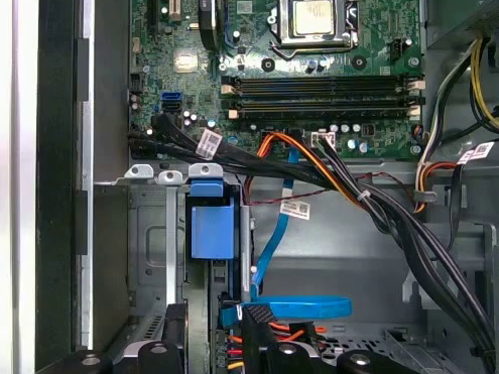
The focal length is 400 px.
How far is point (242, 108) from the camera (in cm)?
32.9
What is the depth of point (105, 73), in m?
0.24
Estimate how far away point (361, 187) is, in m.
0.28
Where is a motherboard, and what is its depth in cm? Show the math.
Location: (271, 25)
Endpoints: (132, 40), (419, 40)
Size in the image = 419 - 132 = 287 px
True size ~ 24.3 cm
Distance from the camera = focal length * true size / size in the image = 400 * 24.3 / 287 = 33.9 cm
